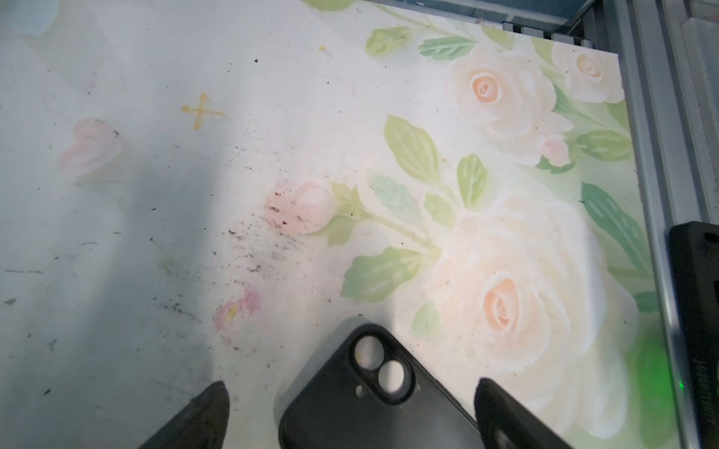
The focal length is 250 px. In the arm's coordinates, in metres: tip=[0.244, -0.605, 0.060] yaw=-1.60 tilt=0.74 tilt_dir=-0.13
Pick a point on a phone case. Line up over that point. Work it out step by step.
Phone case: at (328, 418)
Going straight down, the gripper lands at: (340, 370)
Offset right in the image ≈ -0.005 m
Offset up in the image ≈ -0.021 m
Image right, in the arm's axes = (cos(yaw), sin(yaw)) = (cos(-1.60), sin(-1.60)) = (-0.029, -1.000)
Image up, in the arm's axes = (-sin(yaw), cos(yaw)) = (1.000, -0.029)
Move = offset right · image right + offset up · image up = -0.005 · (-0.029, -1.000) + (-0.021) · (1.000, -0.029) = (-0.021, 0.006) m
Goal = tip + move = (0.244, -0.605) + (-0.021, 0.006) = (0.223, -0.599) m
Distance to move = √((-0.021)² + 0.006²) = 0.022 m
Lined up before the move (within 0.02 m)? 0.022 ≥ 0.02, so no
